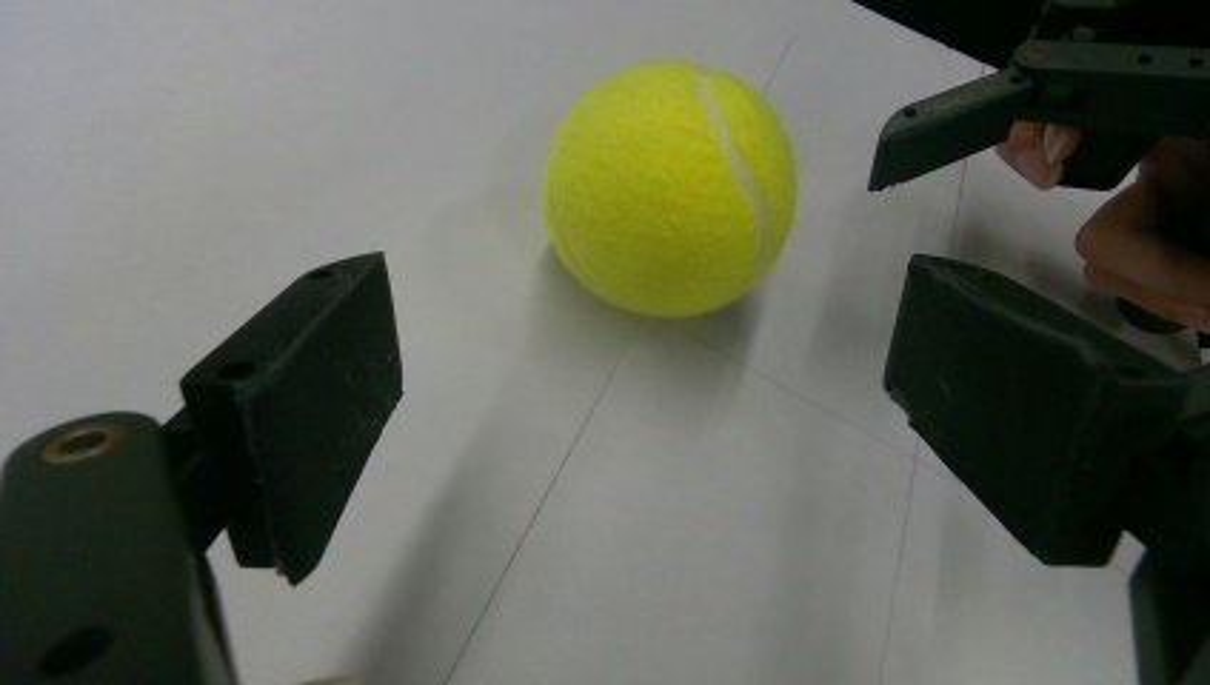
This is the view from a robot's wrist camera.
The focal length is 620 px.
Checking: how far is the tennis ball from my camera right now? 13.8 centimetres
What does the tennis ball measure across? 6.1 centimetres
